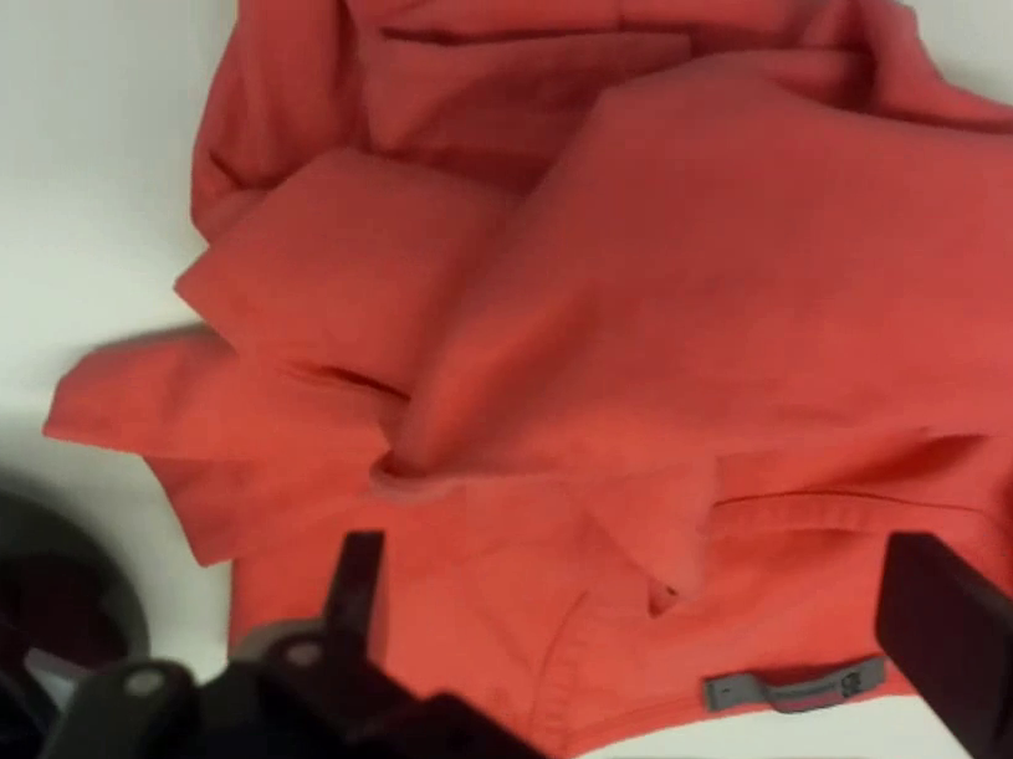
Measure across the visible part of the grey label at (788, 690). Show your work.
Physical size ~ 6.7 cm
Edge pixels: (705, 701), (885, 678)
Size in pixels = sqrt((885 - 705)**2 + (701 - 678)**2) = 181 px
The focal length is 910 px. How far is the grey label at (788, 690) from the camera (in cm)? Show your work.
Depth = focal length * physical size / size in pixels = 910 * 6.7 / 181 = 33.7 cm
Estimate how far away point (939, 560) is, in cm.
14.1
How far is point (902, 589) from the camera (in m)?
0.151
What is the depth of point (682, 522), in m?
0.260
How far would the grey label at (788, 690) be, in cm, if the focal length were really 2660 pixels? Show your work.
Depth = focal length * physical size / size in pixels = 2660 * 6.7 / 181 = 98.5 cm
